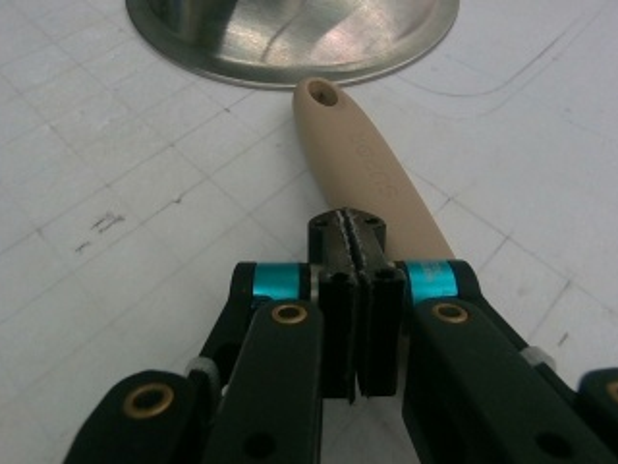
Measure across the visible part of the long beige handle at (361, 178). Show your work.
Real size ≈ 1.9 cm
Edges: (327, 200), (394, 158)
Size in pixels = √((394 - 327)² + (200 - 158)²) = 79 px
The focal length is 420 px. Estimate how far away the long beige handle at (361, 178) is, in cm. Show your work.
Depth = focal length · real size / size in pixels = 420 · 1.9 / 79 = 10.1 cm
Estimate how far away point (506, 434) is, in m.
0.044
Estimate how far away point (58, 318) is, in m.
0.106
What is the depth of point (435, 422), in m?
0.062
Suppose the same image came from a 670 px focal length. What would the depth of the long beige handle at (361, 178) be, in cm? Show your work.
Depth = focal length · real size / size in pixels = 670 · 1.9 / 79 = 16.1 cm
